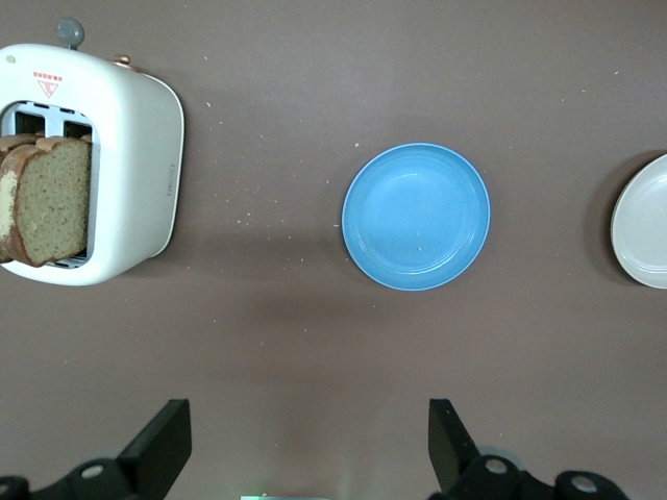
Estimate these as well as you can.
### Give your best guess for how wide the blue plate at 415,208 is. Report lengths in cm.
19.9 cm

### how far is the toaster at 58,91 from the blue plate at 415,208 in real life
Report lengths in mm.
411 mm

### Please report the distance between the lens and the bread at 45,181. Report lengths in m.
0.330 m

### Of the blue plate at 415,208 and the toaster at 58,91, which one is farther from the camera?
the blue plate

